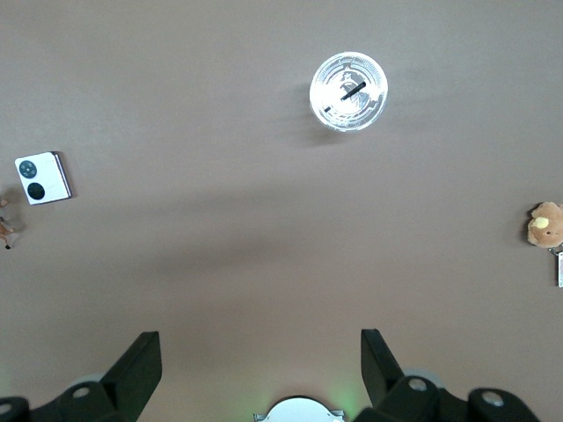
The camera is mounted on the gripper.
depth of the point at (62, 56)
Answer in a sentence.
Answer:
I'd estimate 0.571 metres.
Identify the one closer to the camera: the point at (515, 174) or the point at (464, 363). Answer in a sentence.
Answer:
The point at (515, 174) sits closer.
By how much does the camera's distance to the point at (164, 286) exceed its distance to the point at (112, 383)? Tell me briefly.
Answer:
Close to 0.549 metres.
